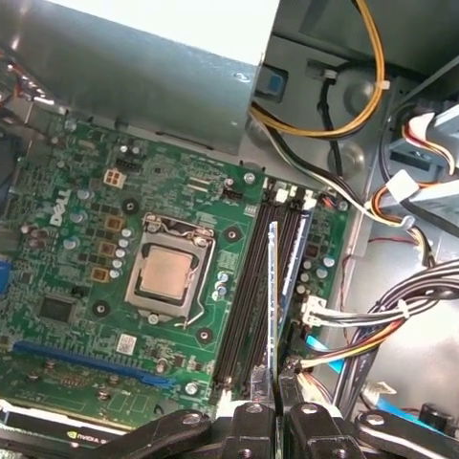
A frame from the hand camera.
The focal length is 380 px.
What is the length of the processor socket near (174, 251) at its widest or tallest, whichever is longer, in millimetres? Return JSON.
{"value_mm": 70}
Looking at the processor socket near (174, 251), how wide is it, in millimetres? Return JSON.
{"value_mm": 50}
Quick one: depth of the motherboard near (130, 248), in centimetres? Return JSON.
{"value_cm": 27}
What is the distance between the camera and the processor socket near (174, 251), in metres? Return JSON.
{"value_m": 0.27}
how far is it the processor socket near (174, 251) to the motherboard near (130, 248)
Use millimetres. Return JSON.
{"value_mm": 31}
